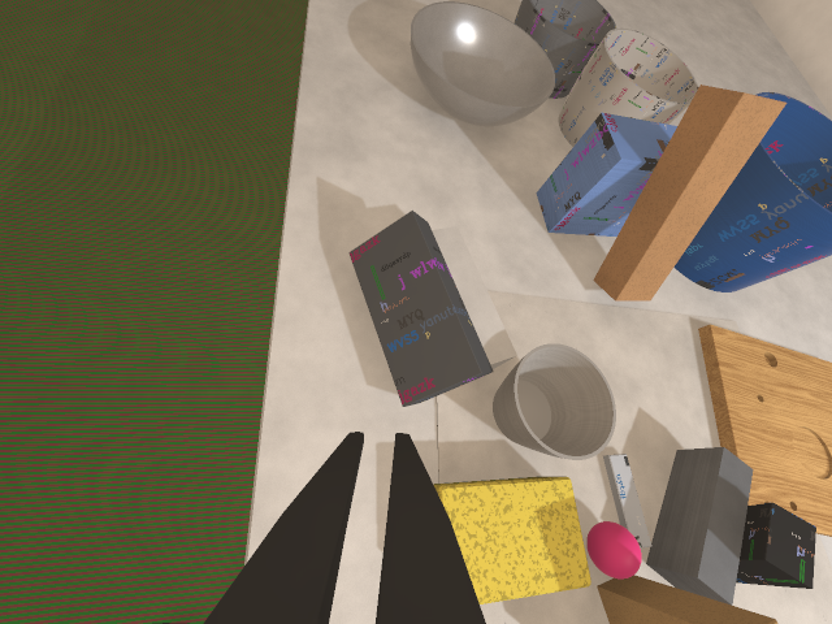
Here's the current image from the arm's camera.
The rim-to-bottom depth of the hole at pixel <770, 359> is 0.3 inches.
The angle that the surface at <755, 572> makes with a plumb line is 0 deg.
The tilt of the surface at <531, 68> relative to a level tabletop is 65 deg.
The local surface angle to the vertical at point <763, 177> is 1 deg.
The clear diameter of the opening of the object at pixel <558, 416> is 3.4 inches.
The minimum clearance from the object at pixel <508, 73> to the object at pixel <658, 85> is 1.8 inches.
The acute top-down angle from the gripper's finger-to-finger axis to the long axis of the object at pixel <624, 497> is 84 deg.
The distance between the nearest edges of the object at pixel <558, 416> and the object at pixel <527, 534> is 0.7 inches.
